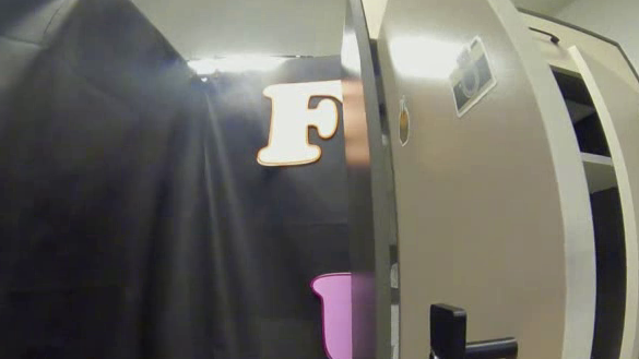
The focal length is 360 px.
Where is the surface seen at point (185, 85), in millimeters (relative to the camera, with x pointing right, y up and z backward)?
(-356, 312, -886)

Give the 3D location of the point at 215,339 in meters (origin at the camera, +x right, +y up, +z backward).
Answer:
(-0.288, -0.482, -0.821)

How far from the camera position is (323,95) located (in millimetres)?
982

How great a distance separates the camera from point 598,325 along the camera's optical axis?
0.497m

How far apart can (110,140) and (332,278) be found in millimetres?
630

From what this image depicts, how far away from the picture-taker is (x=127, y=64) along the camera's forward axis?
600mm

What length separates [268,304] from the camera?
84.5 centimetres

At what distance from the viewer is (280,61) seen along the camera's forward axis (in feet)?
3.389

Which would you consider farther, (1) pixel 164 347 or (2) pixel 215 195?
(2) pixel 215 195

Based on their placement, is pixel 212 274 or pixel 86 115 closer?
pixel 86 115

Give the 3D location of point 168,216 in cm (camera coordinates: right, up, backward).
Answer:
(-35.3, -8.4, -76.5)

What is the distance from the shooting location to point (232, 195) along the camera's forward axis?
91.1 centimetres

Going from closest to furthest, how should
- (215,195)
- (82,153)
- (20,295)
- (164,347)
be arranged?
(20,295) < (82,153) < (164,347) < (215,195)

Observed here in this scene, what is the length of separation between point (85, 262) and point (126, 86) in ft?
1.272

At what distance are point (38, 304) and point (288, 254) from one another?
0.629 metres

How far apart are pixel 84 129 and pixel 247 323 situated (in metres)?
0.677

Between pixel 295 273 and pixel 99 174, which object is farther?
pixel 295 273

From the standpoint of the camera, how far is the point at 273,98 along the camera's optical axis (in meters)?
0.985

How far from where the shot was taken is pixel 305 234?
885 millimetres

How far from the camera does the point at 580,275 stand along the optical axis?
0.092m

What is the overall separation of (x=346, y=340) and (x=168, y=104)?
81.6 centimetres

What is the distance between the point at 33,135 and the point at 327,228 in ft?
2.314

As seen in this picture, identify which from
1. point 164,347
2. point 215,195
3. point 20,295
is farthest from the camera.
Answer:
point 215,195
